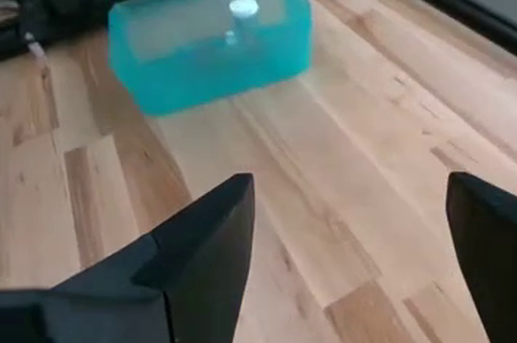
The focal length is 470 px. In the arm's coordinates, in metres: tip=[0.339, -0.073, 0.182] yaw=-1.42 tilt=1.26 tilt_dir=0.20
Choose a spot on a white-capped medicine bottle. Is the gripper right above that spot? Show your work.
White-capped medicine bottle: at (242, 10)
Spot straight below the gripper: below the picture
Offset right in the picture ≈ -0.095 m
Offset up in the picture ≈ 0.329 m
Picture right, in the arm's axes = (cos(yaw), sin(yaw)) = (cos(-1.42), sin(-1.42)) = (0.150, -0.989)
Picture up, in the arm's axes = (-sin(yaw), cos(yaw)) = (0.989, 0.150)
Move = offset right × picture right + offset up × picture up = -0.095 × (0.150, -0.989) + 0.329 × (0.989, 0.150) = (0.311, 0.143) m
New position = tip + move = (0.339, -0.073) + (0.311, 0.143) = (0.650, 0.070) m
Distance to move = √(0.311² + 0.143²) = 0.342 m
Lined up (within 0.02 m)? 0.342 ≥ 0.02, so no
